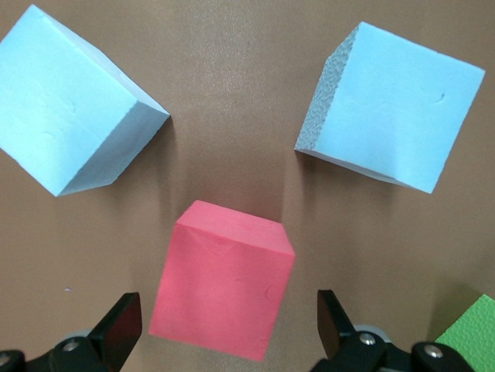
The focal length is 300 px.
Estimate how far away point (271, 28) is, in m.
0.186
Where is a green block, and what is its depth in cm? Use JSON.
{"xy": [472, 335], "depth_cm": 19.7}
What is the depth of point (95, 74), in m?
0.132
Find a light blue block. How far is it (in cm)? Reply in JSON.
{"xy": [78, 120], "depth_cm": 13.4}
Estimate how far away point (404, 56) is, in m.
0.132
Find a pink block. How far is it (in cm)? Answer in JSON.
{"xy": [229, 263], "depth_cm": 14.2}
